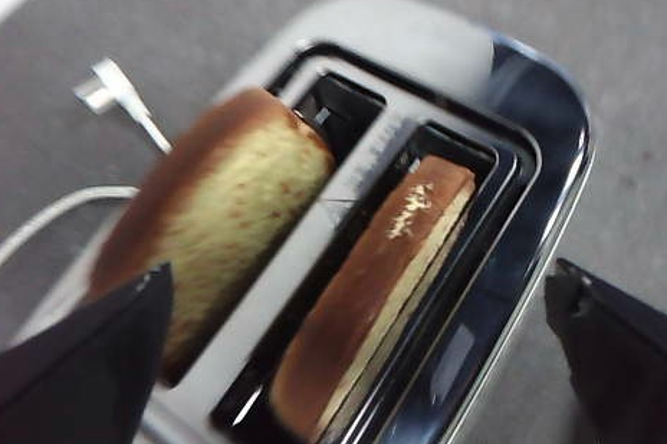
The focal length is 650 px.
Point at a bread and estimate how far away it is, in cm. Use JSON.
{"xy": [339, 348], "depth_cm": 19.5}
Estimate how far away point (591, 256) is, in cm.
42.6
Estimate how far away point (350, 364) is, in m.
0.196
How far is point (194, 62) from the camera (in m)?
0.549
